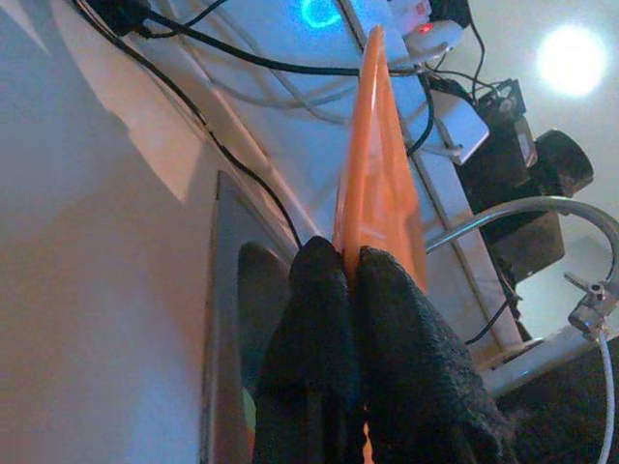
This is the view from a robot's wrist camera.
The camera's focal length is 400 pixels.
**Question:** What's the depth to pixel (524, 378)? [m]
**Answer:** About 0.643m.

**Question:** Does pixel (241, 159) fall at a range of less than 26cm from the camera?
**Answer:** no

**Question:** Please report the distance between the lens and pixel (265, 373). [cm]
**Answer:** 6.4cm or so.

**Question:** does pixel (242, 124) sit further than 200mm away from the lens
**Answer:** yes

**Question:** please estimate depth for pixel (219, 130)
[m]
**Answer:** Maybe 0.444m.

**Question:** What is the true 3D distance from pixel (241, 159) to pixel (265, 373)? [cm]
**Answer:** It's about 42.9cm.

